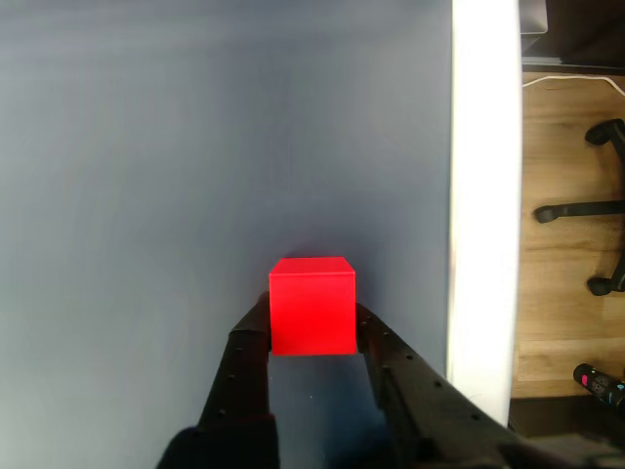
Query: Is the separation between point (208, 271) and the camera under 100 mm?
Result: no
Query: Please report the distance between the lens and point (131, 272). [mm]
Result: 153
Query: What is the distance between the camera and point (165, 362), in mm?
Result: 156
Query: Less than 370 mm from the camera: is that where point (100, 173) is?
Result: yes
